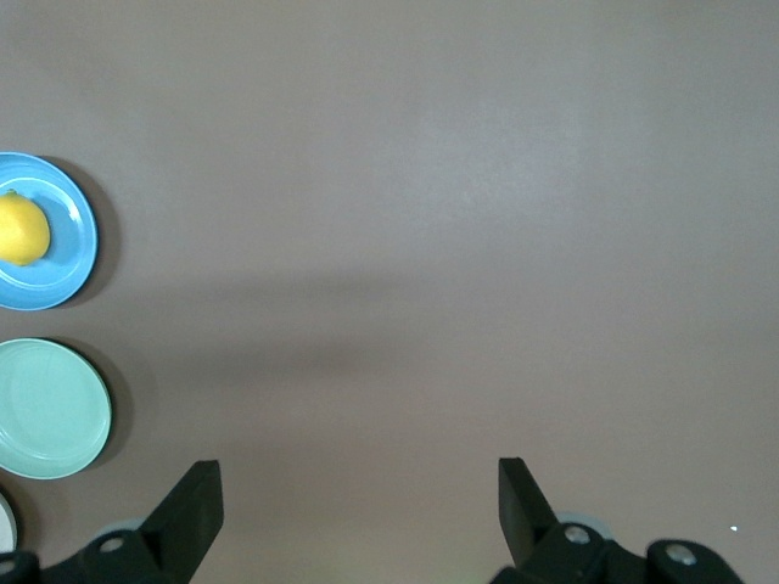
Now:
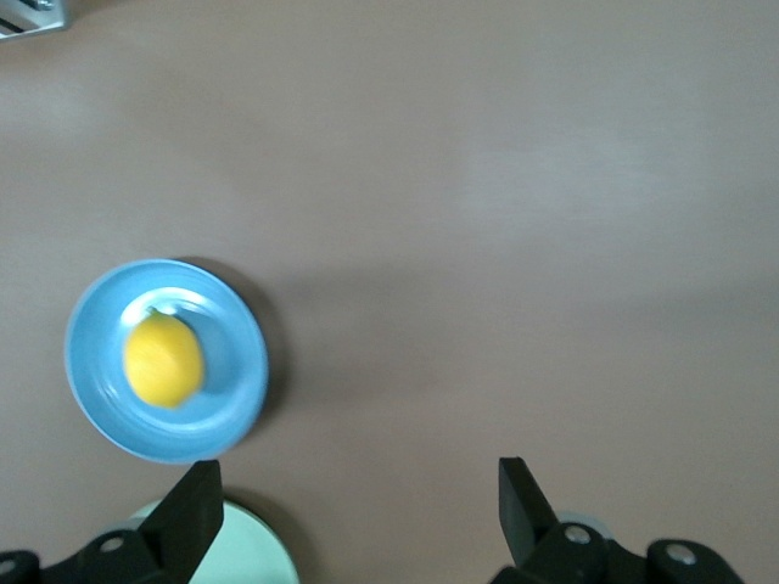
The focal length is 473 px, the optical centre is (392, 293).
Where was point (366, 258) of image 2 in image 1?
[177, 177]
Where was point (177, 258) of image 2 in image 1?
[38, 160]
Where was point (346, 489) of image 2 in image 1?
[152, 345]
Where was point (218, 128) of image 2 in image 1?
[75, 67]
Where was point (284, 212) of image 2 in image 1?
[121, 136]
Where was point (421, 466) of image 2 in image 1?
[207, 333]
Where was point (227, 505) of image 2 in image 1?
[61, 348]
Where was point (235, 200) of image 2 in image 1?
[85, 122]
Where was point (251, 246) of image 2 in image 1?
[95, 158]
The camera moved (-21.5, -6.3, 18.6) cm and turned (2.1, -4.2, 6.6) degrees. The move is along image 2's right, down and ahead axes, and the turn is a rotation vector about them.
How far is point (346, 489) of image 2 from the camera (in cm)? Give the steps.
Match in image 1: (152, 345)
Lens distortion: small
Corrected for the turn = (152, 345) rotated by (-2.1, 4.2, -6.6) degrees = (201, 385)
Shift in x = 201 − 346 = -145 px
Pixels from centre = 201 − 392 = -191 px
Depth = (focal length × move right − pixels from centre × move ahead) ÷ shift = (473 × (-21.5) − (-191) × 18.6) ÷ (-145) = (-10169.5 − (-3552.6)) ÷ (-145) = -6616.9 ÷ (-145) = 45.6 cm
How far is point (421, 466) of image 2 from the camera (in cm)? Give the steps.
Match in image 1: (207, 333)
Lens distortion: small
Corrected for the turn = (207, 333) rotated by (-2.1, 4.2, -6.6) degrees = (252, 368)
Shift in x = 252 − 421 = -169 px
Pixels from centre = 252 − 392 = -140 px
Depth = (focal length × move right − pixels from centre × move ahead) ÷ shift = (473 × (-21.5) − (-140) × 18.6) ÷ (-169) = (-10169.5 − (-2604)) ÷ (-169) = -7565.5 ÷ (-169) = 44.8 cm
